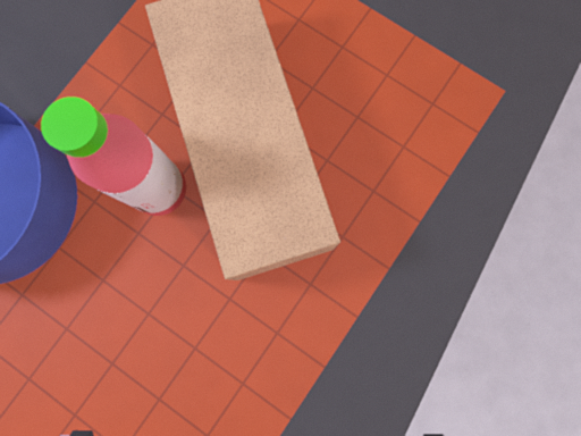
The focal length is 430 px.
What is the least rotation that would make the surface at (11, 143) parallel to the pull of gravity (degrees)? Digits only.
90
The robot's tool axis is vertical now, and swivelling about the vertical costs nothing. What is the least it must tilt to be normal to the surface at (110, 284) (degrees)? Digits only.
0
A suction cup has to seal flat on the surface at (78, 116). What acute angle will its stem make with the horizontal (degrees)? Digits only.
90
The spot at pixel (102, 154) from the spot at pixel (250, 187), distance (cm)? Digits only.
10.2
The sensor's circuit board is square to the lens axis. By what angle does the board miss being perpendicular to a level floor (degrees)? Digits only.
81
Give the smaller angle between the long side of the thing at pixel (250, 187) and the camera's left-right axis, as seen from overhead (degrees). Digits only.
72
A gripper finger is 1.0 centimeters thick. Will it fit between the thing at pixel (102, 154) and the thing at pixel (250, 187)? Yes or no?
Yes
